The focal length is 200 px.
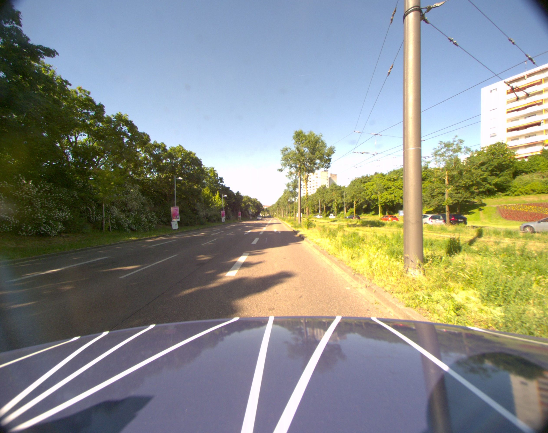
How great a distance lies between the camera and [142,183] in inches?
964

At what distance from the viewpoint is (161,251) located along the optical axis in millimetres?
10055

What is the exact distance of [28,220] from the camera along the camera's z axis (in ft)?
36.8

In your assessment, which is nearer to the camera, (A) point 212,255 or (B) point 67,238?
(A) point 212,255

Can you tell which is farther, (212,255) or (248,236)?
(248,236)

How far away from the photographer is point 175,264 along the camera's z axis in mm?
7212

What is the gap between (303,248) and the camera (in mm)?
9628

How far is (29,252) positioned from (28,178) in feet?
23.6

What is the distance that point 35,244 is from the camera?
11070mm

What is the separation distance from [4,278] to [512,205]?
169 ft

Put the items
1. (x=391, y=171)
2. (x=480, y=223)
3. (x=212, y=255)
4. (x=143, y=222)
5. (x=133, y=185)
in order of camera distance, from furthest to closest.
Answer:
(x=391, y=171) > (x=480, y=223) > (x=133, y=185) > (x=143, y=222) > (x=212, y=255)

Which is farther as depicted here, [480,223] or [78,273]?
[480,223]

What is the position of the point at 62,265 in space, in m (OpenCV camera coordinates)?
(-8.36, 1.93, 7.73)

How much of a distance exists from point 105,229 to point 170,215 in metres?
10.1

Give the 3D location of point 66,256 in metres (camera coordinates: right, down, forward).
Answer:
(-10.17, 1.93, 9.56)

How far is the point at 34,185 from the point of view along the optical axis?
534 inches

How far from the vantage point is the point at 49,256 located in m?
8.99

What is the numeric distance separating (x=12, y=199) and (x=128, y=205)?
8589 mm

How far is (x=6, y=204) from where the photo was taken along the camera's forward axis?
1124cm

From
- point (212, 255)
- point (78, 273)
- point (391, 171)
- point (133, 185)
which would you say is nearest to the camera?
point (78, 273)

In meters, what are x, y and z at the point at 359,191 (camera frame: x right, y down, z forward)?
(14.94, -4.37, 34.83)

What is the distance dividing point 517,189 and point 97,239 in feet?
184

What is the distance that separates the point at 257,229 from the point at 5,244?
59.5 feet
